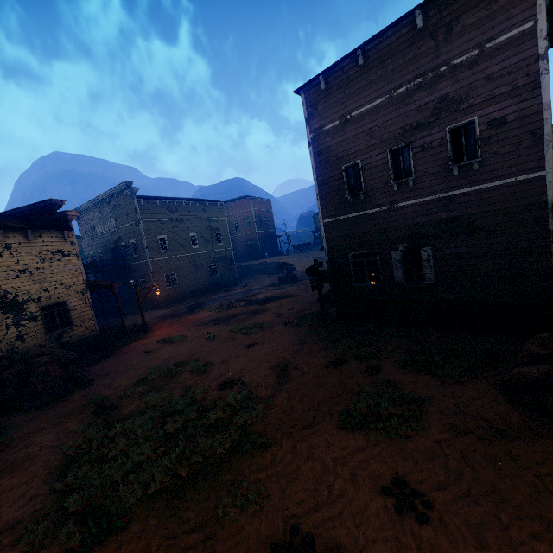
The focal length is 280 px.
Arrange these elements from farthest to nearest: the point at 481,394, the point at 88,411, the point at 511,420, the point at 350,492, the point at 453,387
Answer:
the point at 88,411
the point at 453,387
the point at 481,394
the point at 511,420
the point at 350,492

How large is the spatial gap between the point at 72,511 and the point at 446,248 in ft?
40.5

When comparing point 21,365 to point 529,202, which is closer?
point 529,202

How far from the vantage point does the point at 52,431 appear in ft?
27.2

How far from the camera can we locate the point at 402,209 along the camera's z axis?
35.4 ft

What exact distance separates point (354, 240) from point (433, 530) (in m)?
10.1

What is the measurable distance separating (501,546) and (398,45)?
13.3 m

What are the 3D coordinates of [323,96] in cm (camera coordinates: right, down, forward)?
(207, -790, 1212)

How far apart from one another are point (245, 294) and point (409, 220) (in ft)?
64.4

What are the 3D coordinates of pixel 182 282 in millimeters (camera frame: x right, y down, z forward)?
(-10405, 623, 30688)

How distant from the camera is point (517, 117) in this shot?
26.5 ft

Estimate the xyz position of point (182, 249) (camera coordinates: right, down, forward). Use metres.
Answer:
(-10.51, -3.05, 31.00)

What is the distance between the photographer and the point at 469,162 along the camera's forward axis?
893cm

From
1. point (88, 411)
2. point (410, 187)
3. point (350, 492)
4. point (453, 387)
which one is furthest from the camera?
point (410, 187)

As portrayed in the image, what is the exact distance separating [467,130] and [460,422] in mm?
15999

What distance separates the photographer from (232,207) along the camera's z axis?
5031cm

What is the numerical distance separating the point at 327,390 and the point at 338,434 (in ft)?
5.93

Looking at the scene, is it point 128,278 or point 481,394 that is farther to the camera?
point 128,278

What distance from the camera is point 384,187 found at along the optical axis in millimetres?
11086

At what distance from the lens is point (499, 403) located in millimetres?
6066

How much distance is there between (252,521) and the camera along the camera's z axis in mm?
4422

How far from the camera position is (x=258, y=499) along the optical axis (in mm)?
4766

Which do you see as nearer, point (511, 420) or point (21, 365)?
point (511, 420)
